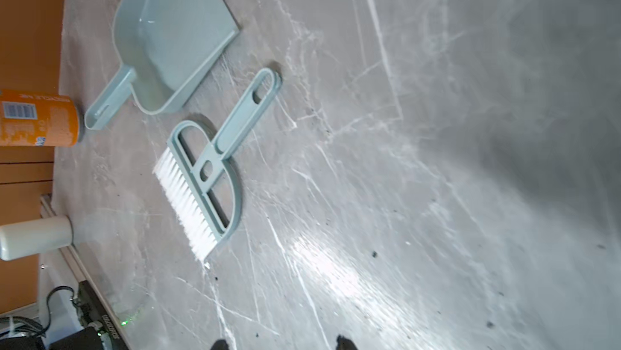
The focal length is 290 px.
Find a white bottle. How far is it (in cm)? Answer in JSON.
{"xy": [28, 237], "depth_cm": 43.9}
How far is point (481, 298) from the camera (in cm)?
14.4
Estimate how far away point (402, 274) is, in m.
0.17
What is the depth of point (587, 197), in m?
0.12
